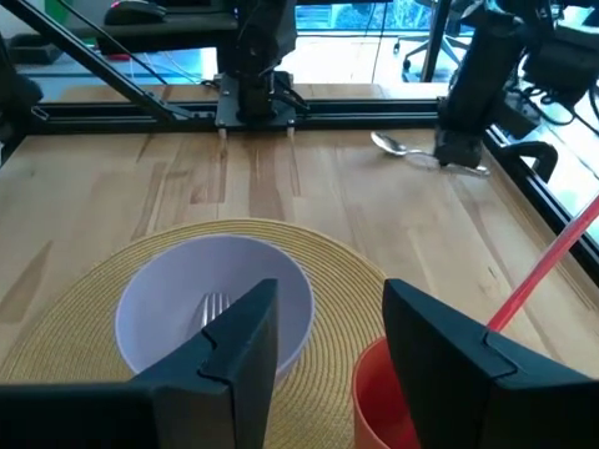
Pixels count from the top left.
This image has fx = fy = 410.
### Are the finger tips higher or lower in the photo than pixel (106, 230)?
lower

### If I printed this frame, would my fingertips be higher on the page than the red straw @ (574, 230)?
no

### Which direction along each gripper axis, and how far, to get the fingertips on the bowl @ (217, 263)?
8.3 cm to the left, then 10.4 cm down, then 23.0 cm forward

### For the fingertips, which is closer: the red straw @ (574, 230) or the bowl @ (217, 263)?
the red straw

